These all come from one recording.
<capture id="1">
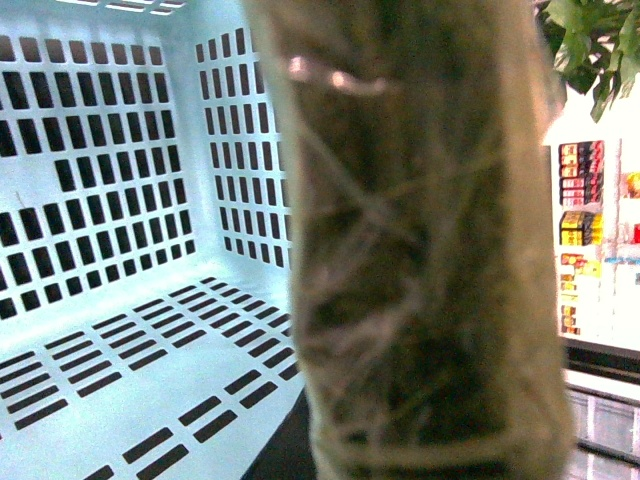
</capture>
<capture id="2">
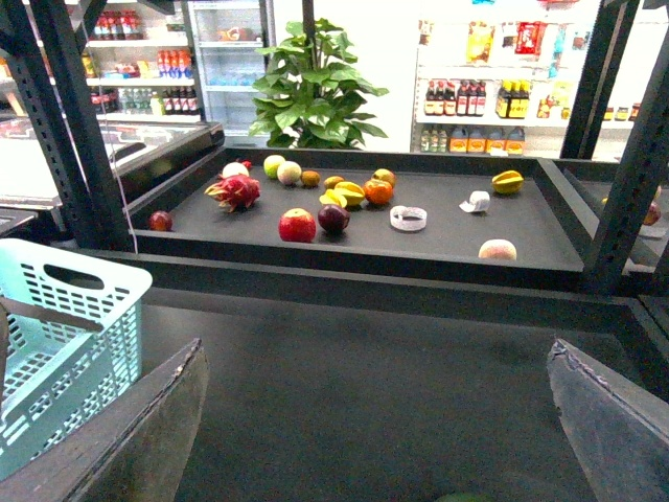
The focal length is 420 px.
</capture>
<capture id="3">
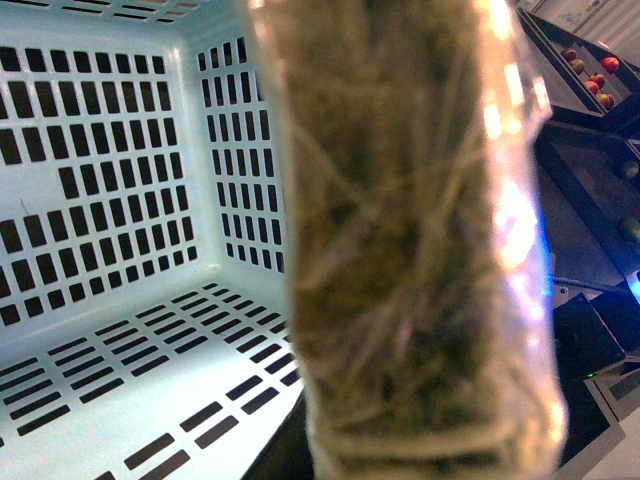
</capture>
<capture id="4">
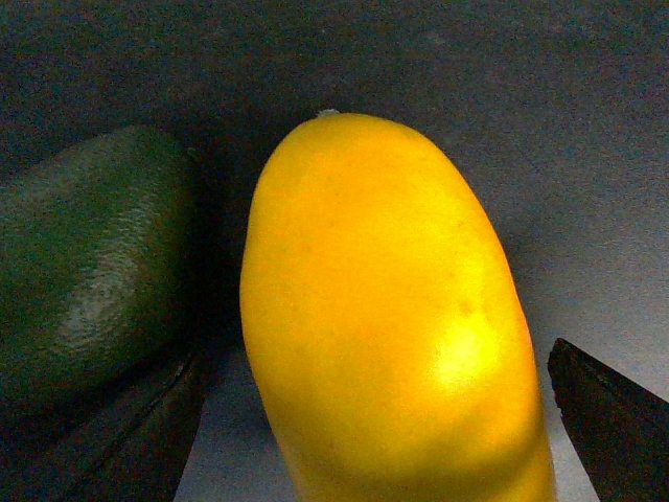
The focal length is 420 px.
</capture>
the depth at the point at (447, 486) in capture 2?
0.531 metres.
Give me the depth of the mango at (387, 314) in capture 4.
0.067 metres.
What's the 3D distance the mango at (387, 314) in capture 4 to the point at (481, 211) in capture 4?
0.031 metres.
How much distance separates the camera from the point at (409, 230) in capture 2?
1.147 metres.
